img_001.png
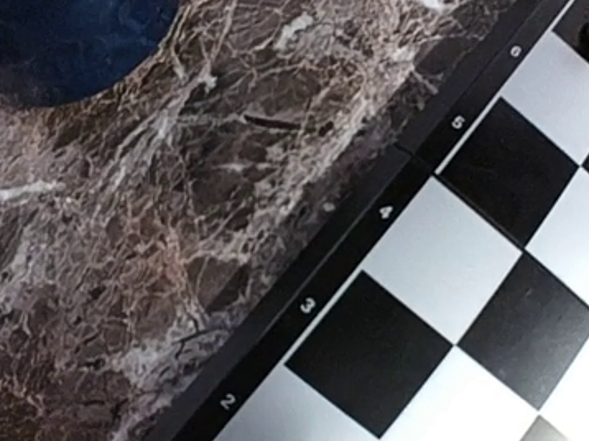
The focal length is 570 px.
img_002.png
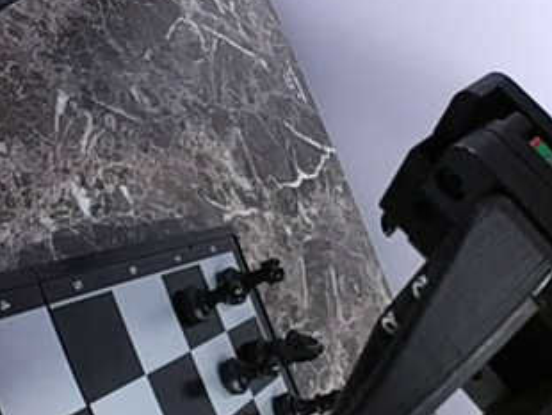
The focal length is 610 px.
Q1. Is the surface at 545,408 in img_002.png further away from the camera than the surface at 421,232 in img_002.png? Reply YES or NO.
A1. NO

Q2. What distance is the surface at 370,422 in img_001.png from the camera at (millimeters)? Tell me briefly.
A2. Around 137 millimetres.

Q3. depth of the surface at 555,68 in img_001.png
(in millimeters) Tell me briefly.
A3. Somewhere near 155 millimetres.

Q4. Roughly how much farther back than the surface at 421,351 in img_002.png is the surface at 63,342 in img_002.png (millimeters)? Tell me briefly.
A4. Just about 72 millimetres.

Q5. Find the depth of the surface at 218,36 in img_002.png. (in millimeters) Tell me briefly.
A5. Roughly 437 millimetres.

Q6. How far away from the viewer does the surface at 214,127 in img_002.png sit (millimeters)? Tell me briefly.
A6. It's 372 millimetres away.

